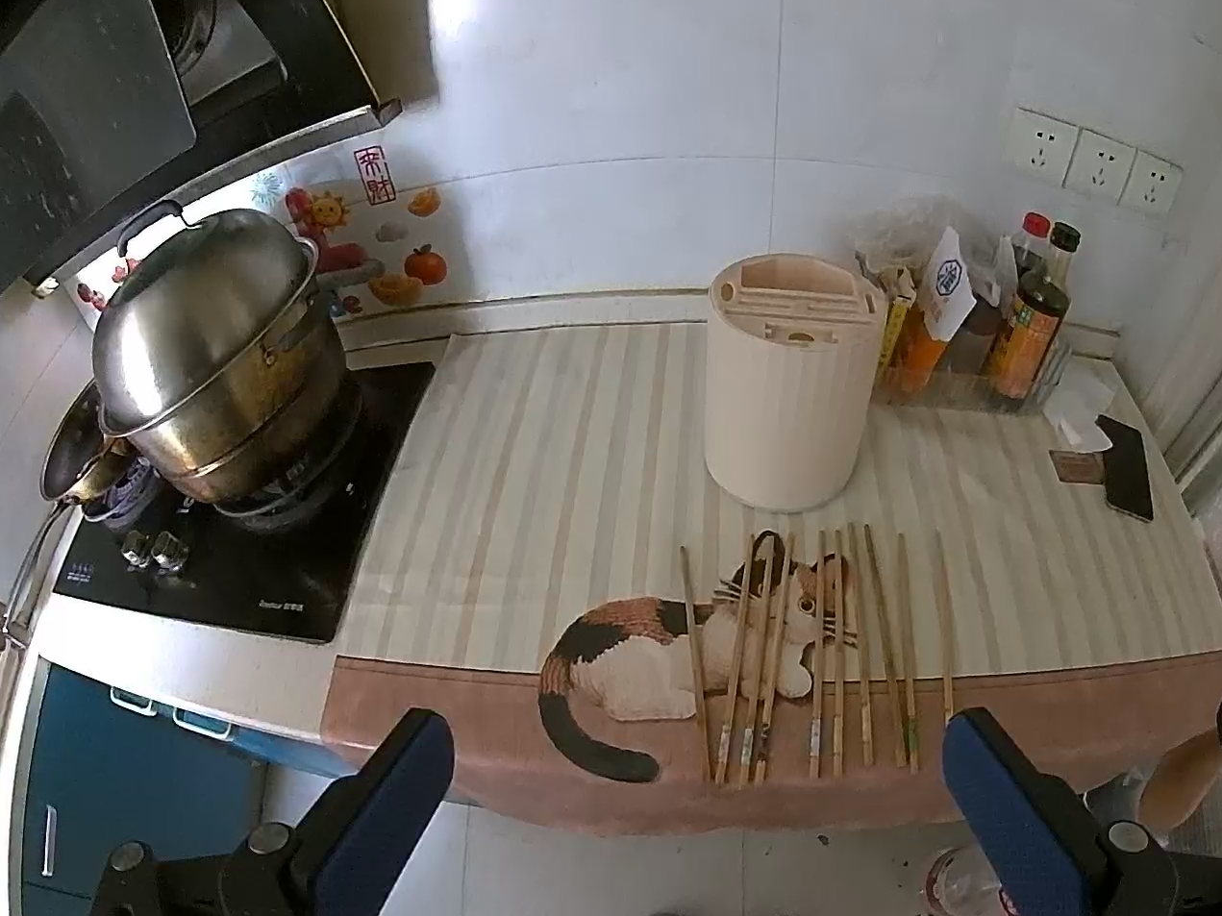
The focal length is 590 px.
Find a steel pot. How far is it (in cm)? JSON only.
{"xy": [211, 358], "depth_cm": 37.8}
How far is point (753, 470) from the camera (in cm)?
53.0
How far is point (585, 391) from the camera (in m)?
0.671
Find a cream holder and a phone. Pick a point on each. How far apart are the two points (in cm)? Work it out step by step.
Cream holder: pixel (788, 386), depth ≈ 43.8 cm
Phone: pixel (1130, 463), depth ≈ 60.4 cm
Offset in the image plane ≈ 49.4 cm
Depth offset = 60.4 - 43.8 = 16.6 cm
Distance = √(offset in the image plane² + depth offset²) = √(49.4² + 16.6²) = 52.1 cm
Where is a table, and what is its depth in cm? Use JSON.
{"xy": [519, 482], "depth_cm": 59.9}
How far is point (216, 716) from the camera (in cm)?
45.3
